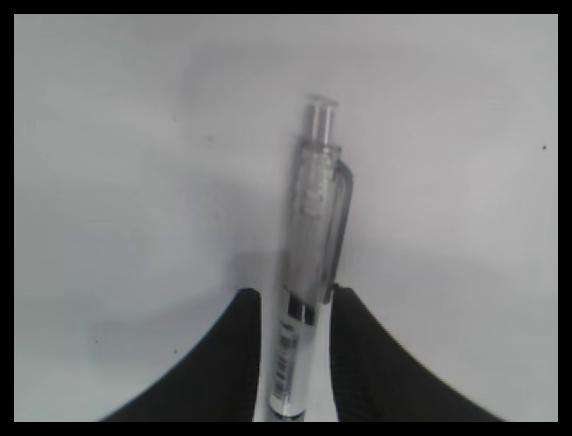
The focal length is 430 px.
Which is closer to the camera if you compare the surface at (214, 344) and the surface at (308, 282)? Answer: surface at (214, 344)
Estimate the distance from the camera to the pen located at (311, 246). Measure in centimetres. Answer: 12.0
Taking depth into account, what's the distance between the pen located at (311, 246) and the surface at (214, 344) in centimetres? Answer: 4.2
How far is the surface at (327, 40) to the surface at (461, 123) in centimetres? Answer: 4.5
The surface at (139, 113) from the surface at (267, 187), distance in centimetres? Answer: 3.8
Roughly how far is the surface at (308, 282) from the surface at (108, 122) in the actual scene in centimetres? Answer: 6.8
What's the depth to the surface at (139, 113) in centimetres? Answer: 11.0
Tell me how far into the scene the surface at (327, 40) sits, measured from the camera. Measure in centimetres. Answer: 11.0
